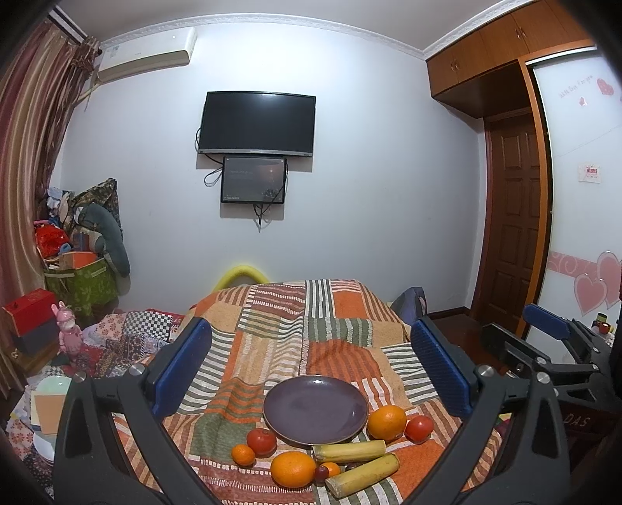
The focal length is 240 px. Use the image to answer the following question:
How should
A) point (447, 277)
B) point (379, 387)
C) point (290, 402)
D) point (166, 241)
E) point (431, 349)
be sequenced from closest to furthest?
1. point (431, 349)
2. point (290, 402)
3. point (379, 387)
4. point (166, 241)
5. point (447, 277)

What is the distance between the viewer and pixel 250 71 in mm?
1274

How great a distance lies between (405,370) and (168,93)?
1968 mm

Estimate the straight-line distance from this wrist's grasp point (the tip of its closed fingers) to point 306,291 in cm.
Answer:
75.8

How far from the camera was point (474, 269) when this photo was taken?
1.967 metres

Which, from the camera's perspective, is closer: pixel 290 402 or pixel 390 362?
pixel 290 402

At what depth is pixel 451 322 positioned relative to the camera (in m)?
1.910

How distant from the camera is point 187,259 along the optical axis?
142.3 cm

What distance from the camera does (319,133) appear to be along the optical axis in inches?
57.75

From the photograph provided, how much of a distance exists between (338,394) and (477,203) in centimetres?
226.2

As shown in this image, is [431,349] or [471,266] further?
[471,266]

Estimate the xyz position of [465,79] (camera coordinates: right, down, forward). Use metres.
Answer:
(1.141, -1.275, 1.152)

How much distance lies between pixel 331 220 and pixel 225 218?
2.285 feet

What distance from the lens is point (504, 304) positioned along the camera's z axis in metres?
1.568

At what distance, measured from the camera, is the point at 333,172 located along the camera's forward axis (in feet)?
5.035

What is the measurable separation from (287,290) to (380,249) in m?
1.046

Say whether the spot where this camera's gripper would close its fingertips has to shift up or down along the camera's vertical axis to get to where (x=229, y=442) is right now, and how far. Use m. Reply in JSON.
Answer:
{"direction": "down", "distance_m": 0.274}

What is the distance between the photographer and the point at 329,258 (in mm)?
1635

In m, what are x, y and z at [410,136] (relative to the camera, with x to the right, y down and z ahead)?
(0.771, -0.897, 1.607)

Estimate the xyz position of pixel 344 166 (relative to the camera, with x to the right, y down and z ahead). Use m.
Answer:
(0.219, -0.576, 1.543)

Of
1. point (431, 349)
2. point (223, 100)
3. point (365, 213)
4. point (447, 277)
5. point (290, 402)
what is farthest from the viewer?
point (447, 277)

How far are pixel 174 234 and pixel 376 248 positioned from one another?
140.6cm

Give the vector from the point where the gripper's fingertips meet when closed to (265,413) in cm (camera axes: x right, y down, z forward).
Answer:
(-8.1, 25.1, 21.2)

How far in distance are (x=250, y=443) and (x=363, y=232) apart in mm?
1525

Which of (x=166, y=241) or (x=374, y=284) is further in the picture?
(x=374, y=284)

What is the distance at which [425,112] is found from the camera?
160.1 cm

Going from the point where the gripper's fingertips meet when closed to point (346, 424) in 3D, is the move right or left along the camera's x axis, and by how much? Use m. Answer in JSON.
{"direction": "right", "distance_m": 0.061}
